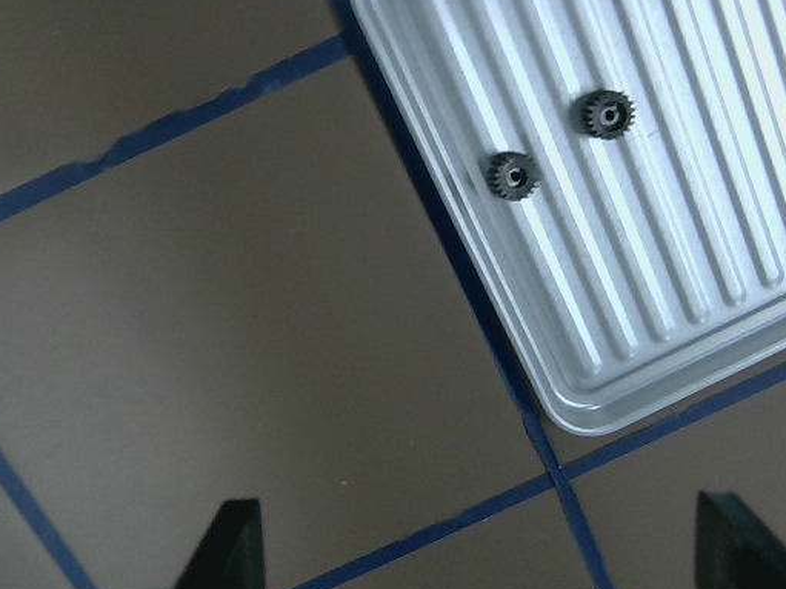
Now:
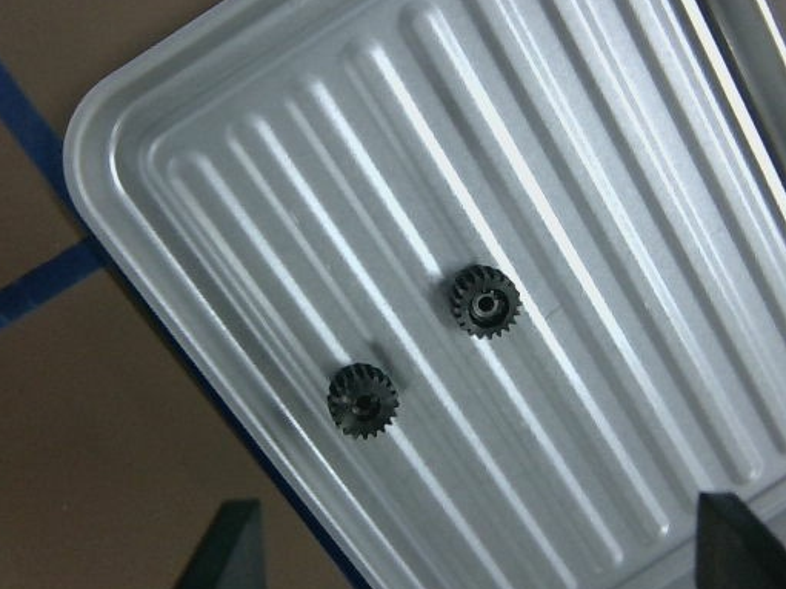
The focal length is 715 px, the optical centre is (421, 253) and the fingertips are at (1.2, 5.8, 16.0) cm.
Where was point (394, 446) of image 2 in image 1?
[524, 218]
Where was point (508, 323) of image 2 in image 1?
[623, 130]
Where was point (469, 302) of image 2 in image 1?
[598, 111]
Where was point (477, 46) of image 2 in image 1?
out of view
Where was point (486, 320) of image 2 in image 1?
[608, 127]
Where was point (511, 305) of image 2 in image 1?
[627, 116]
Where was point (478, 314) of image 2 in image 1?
[603, 122]
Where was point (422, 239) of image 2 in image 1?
[570, 64]
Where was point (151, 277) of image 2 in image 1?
[392, 65]
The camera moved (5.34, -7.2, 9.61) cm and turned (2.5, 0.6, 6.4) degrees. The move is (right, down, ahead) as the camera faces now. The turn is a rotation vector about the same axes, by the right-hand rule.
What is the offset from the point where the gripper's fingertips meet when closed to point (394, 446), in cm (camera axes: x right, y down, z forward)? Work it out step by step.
In image 1: (524, 218)
Lens distortion: small
Without the rotation = (524, 218) rotated by (-2.5, -0.6, -6.4) degrees = (513, 238)
Parallax in y = 238 - 446 = -208 px
Pixels from centre = 238 - 253 = -15 px
Depth = (focal length × move down - pixels from centre × move ahead) / parallax = (715 × (-7.2) - (-15) × 9.61) / (-208) = (-5148 - (-144.15)) / (-208) = -5003.85 / (-208) = 24.1 cm
Right of the camera = (x - centre x) × depth / focal length = (394 - 421) × 24.1 / 715 = -0.9 cm
Down from the camera = (y - centre y) × depth / focal length = (446 - 253) × 24.1 / 715 = 6.5 cm
Offset = (right, down, depth) - fingertips = (-0.9, 6.5, 24.1) - (1.2, 5.8, 16.0) = (-2.1, 0.7, 8.1) cm
Would closing now pinch that exact spot? no
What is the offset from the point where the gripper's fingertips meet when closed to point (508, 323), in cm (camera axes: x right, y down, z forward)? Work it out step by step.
In image 1: (623, 130)
Lens distortion: small
Without the rotation = (623, 130) rotated by (-2.5, -0.6, -6.4) degrees = (600, 141)
Parallax in y = 141 - 323 = -182 px
Pixels from centre = 141 - 253 = -112 px
Depth = (focal length × move down - pixels from centre × move ahead) / parallax = (715 × (-7.2) - (-112) × 9.61) / (-182) = (-5148 - (-1076.32)) / (-182) = -4071.68 / (-182) = 22.4 cm
Right of the camera = (x - centre x) × depth / focal length = (508 - 421) × 22.4 / 715 = 2.7 cm
Down from the camera = (y - centre y) × depth / focal length = (323 - 253) × 22.4 / 715 = 2.2 cm
Offset = (right, down, depth) - fingertips = (2.7, 2.2, 22.4) - (1.2, 5.8, 16.0) = (1.5, -3.6, 6.4) cm
Would closing now pinch that exact spot? no
